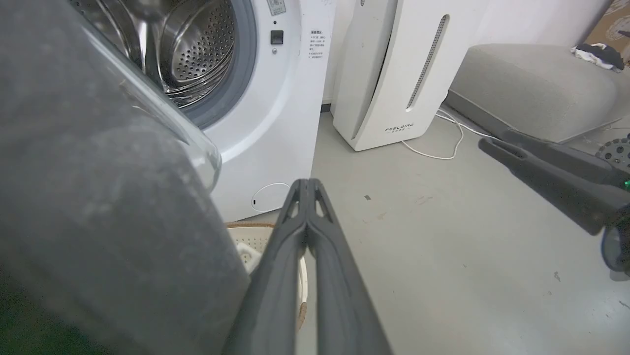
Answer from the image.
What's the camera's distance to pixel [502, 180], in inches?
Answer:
The camera is 38 inches from pixel [502, 180].
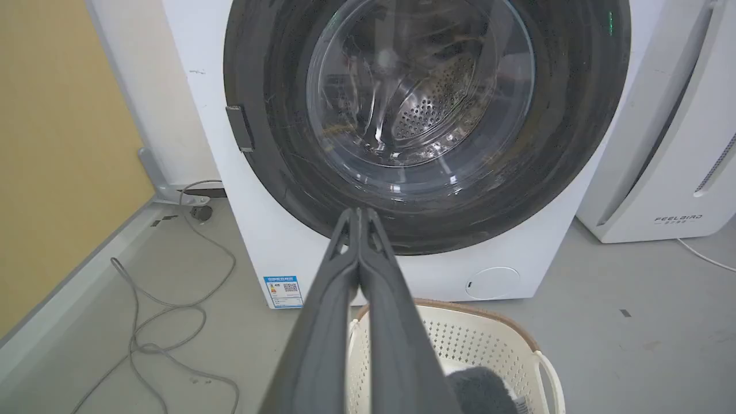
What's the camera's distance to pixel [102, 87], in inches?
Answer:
The camera is 32 inches from pixel [102, 87].
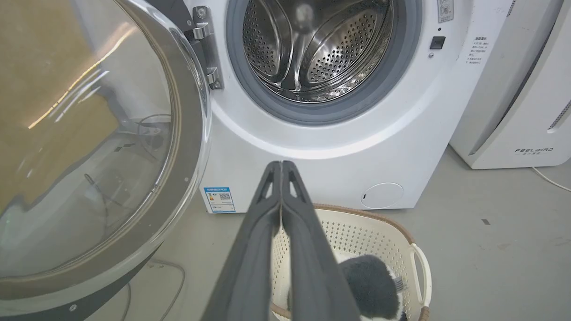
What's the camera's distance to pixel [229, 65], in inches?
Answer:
The camera is 17 inches from pixel [229, 65].
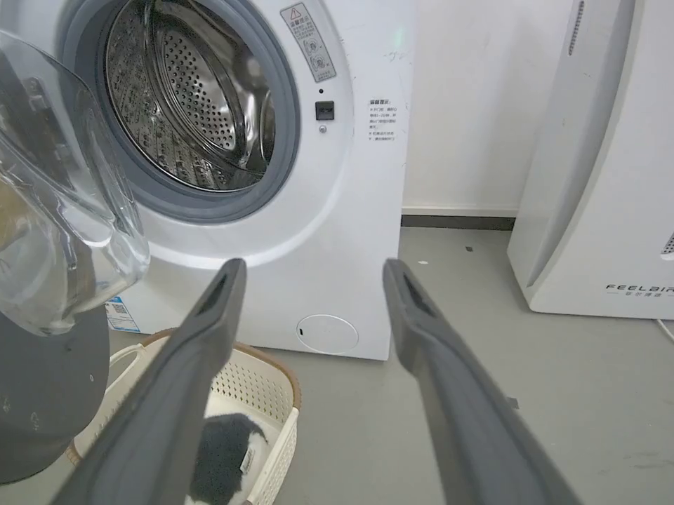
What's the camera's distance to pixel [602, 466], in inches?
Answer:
The camera is 21 inches from pixel [602, 466].
